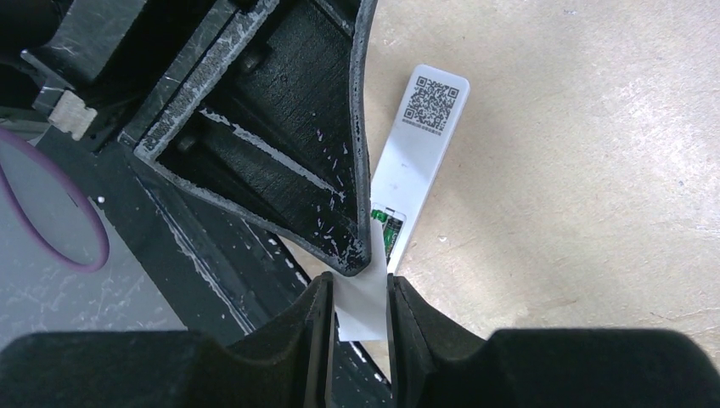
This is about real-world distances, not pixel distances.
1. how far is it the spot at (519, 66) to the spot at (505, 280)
Roughly 13.4 centimeters.
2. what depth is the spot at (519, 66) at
22.3 centimeters or so.
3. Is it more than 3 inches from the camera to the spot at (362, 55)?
Yes
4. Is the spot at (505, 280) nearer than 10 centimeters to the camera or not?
No
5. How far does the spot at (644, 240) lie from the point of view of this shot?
About 21.7 centimeters from the camera.
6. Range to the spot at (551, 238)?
It's 23.0 centimeters away.
